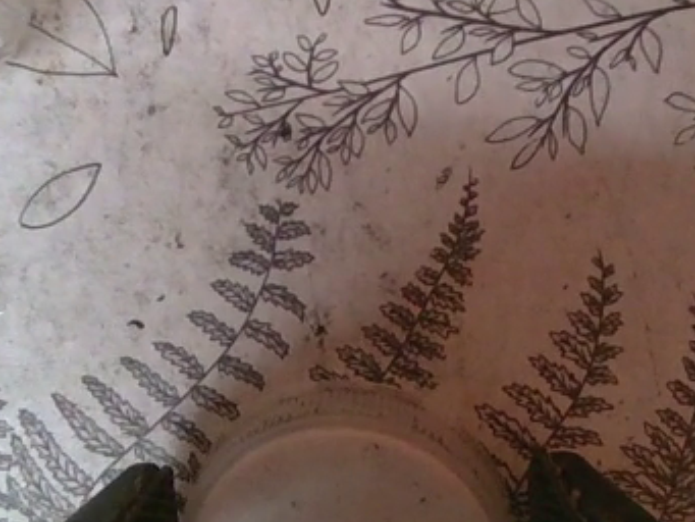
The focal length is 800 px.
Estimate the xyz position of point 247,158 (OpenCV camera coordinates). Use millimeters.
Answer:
(-12, -13, 96)

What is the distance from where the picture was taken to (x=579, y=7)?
3.61 inches

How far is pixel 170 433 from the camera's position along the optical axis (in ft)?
0.328

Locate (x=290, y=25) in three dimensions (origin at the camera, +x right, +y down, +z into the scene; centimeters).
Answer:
(-0.7, -2.8, 9.4)

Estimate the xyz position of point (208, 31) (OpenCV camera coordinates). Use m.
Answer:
(-0.017, -0.028, 0.095)

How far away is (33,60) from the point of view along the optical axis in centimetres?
9.6

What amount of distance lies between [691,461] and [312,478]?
4.6 centimetres

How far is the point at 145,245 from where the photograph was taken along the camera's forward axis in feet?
0.321

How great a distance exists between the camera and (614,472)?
97mm

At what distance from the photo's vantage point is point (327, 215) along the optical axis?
9.6cm

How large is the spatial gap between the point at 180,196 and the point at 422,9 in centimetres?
3.7

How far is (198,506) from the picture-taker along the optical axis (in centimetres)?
9.0

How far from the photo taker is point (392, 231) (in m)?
0.096

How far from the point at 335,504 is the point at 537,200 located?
0.042 m

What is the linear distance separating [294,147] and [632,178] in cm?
4.0

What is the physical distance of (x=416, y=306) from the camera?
9.7 cm

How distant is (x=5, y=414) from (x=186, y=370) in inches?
0.97
